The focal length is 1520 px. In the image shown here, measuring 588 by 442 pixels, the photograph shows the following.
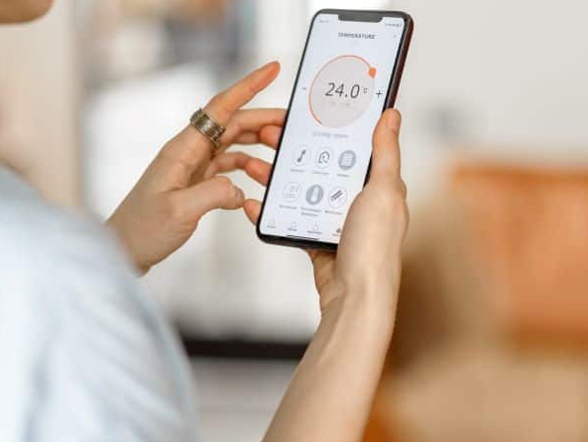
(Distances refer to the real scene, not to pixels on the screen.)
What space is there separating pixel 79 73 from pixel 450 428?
2030mm

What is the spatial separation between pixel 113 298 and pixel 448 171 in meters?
3.46

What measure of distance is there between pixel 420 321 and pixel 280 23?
67.4 inches

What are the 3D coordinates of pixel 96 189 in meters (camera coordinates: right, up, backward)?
(-0.65, 0.10, -5.02)

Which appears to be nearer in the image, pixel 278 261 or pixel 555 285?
pixel 555 285

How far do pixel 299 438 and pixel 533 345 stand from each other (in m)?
3.10

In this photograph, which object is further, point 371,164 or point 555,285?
point 555,285

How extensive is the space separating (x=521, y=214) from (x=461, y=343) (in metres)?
0.37

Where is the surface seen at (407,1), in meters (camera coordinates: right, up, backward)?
(0.36, 0.70, -4.87)

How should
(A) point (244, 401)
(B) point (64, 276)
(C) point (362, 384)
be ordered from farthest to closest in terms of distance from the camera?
(A) point (244, 401) → (C) point (362, 384) → (B) point (64, 276)

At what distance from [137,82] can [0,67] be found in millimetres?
3840

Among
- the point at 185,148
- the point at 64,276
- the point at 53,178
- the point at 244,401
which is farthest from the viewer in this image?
the point at 244,401

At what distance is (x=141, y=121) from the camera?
513cm

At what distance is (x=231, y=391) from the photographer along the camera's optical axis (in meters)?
4.77

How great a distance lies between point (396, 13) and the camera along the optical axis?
0.93 meters

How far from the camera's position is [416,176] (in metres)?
4.89

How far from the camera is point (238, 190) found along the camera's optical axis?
0.88 meters

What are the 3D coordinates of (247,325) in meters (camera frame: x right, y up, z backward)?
(-0.16, -0.35, -5.08)

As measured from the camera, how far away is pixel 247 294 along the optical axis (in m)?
5.07

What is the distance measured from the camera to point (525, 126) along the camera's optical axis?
4.89 meters

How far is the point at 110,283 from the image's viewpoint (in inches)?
23.5

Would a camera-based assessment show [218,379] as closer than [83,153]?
No

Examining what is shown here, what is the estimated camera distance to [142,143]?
16.7ft
